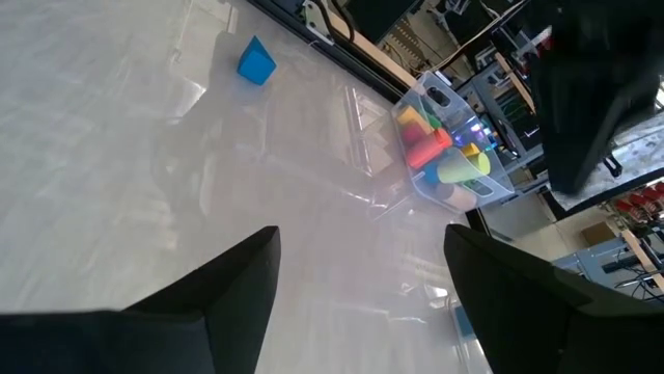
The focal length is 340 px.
<question>If the yellow block at (409, 114) and the blue block at (256, 67) were both pushed rightward across the camera's view, which of the yellow block at (409, 114) or the blue block at (256, 67) would be in the lead?
A) the yellow block
B) the blue block</question>
<answer>A) the yellow block</answer>
<question>Which way in the image would the yellow block at (409, 114) need to slide to cover the blue block at (256, 67), right or left?
A) right
B) left</question>
<answer>B) left</answer>
